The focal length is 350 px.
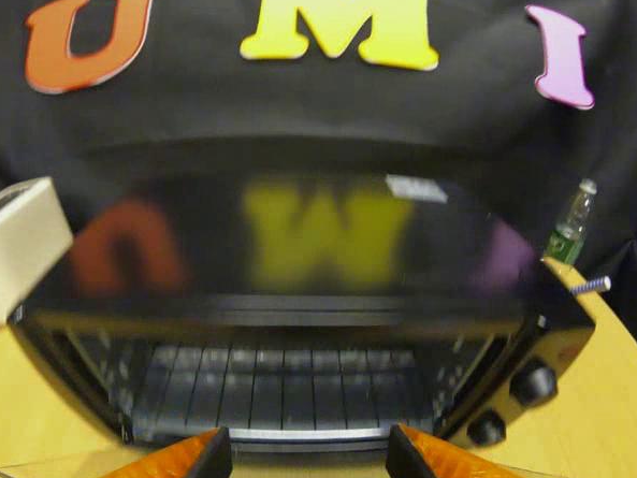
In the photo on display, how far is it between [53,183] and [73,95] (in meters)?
0.195

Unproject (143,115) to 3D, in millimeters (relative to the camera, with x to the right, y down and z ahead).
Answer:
(-293, -254, 500)

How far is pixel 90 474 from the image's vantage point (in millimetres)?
169

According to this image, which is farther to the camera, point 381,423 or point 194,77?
point 194,77

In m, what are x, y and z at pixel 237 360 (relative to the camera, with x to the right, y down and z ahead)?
(-0.069, 0.114, 0.266)

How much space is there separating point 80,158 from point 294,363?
0.562 meters

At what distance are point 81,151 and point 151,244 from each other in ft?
1.650

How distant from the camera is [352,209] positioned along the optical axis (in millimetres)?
226

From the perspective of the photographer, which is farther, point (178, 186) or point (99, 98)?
point (99, 98)

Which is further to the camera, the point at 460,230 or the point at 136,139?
the point at 136,139

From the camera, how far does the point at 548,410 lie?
0.825 feet

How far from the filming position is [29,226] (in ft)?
1.147

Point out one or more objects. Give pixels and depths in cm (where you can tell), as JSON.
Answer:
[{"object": "electric oven", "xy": [299, 333], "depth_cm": 12.8}, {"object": "white toaster", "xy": [3, 247]}, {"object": "bottle", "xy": [573, 223], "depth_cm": 42.1}, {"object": "wire rack", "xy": [277, 392]}]

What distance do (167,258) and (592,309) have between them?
589 mm

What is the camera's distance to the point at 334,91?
1.750 feet

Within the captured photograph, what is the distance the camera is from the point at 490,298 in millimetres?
148

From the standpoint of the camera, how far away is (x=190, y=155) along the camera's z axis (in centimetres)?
54.6

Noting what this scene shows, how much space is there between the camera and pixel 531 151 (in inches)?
22.88
